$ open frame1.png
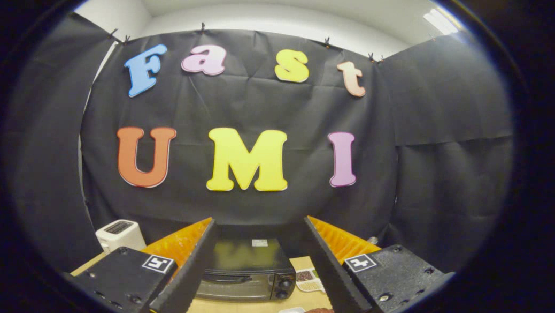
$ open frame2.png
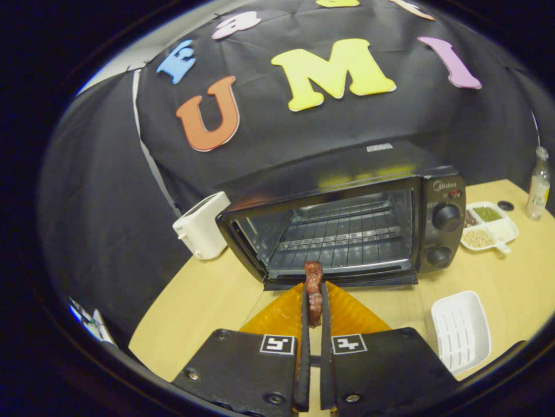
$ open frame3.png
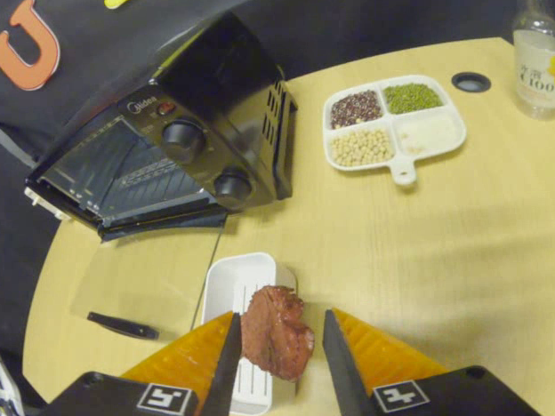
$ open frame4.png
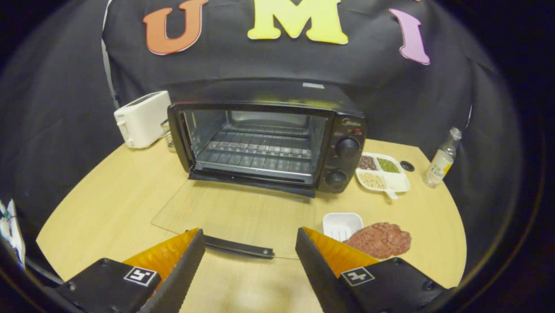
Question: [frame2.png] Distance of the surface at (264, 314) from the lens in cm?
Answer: 9.6

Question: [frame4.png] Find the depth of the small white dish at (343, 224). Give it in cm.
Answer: 27.9

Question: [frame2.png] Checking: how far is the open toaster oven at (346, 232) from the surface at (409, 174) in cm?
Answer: 22.9

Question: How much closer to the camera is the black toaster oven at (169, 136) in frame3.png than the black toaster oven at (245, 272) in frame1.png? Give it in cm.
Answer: 11.4

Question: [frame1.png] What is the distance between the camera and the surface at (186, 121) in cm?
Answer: 66.1

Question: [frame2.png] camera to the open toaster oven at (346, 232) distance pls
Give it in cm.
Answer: 36.8

